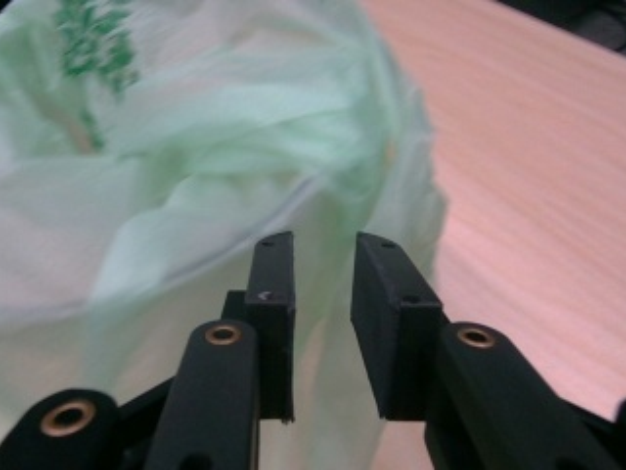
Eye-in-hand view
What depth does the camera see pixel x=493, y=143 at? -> approximately 331 mm
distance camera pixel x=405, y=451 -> approximately 214 mm
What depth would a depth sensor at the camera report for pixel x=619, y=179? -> approximately 306 mm
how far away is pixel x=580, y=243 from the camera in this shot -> approximately 278 mm
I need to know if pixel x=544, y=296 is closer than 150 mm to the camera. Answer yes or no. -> no
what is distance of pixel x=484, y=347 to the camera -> approximately 67 mm
